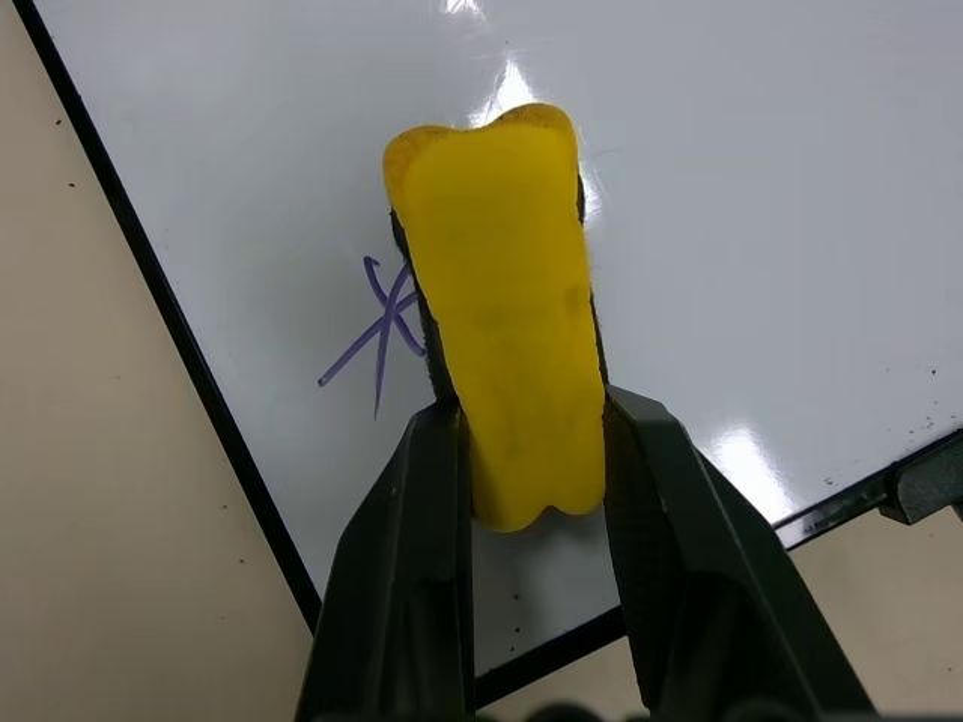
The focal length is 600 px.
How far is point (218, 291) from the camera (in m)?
0.134
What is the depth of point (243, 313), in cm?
13.3
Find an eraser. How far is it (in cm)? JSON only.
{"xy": [503, 318], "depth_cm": 8.9}
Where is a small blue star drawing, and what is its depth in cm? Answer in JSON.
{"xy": [375, 330], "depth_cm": 12.8}
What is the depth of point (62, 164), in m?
0.144
